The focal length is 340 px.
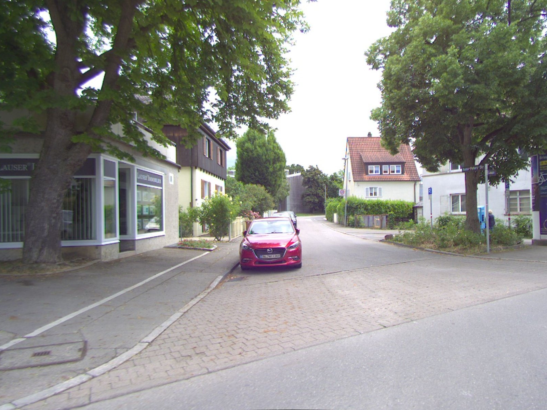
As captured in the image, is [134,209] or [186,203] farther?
[186,203]

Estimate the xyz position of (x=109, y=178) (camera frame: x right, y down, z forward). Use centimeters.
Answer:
(-481, -75, 1026)

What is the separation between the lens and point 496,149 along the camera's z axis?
12048 millimetres

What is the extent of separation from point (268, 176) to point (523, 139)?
30172mm

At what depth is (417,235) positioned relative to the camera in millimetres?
14732

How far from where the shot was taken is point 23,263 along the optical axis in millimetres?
8054

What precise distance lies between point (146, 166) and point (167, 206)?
2326 mm

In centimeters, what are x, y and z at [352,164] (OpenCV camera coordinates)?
(1044, -514, 4357)

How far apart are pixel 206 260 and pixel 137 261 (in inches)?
77.6

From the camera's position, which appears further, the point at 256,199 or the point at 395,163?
the point at 395,163

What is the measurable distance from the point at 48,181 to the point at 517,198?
24978 mm

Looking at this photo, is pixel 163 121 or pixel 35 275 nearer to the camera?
pixel 35 275

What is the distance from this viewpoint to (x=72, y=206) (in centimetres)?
1054

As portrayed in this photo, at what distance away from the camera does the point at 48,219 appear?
825 centimetres

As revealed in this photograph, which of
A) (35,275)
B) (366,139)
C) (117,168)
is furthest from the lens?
(366,139)

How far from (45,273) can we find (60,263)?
76cm

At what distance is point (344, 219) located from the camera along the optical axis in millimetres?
31197

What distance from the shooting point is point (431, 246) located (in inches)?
498

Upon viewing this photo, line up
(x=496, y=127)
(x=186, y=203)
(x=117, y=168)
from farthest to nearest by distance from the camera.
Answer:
(x=186, y=203) > (x=496, y=127) > (x=117, y=168)

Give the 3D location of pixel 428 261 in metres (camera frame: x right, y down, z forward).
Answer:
(4.68, 1.64, 9.87)

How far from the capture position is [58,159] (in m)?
8.18

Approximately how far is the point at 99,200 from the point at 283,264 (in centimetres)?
542

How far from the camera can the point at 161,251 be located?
1178 centimetres
